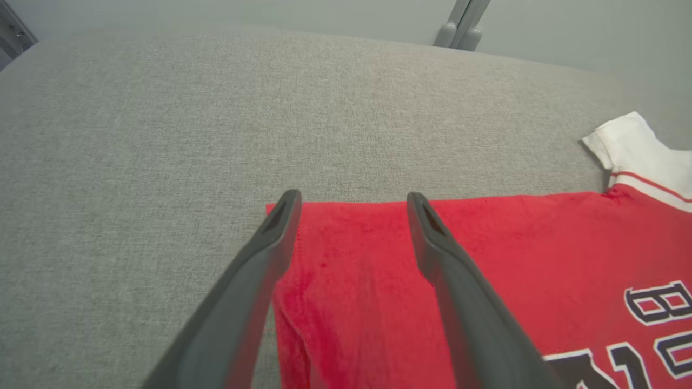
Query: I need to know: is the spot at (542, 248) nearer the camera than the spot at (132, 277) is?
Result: no
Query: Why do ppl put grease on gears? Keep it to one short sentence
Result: Grease reduces friction and wear between the gear teeth.
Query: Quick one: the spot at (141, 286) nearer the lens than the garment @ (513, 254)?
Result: yes
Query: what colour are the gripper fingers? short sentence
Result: The gripper fingers are dark grey.
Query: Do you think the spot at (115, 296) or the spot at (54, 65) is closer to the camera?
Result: The spot at (115, 296) is closer to the camera.
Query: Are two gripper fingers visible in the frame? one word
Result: Yes
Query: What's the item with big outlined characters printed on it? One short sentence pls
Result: It looks like a sports jersey.
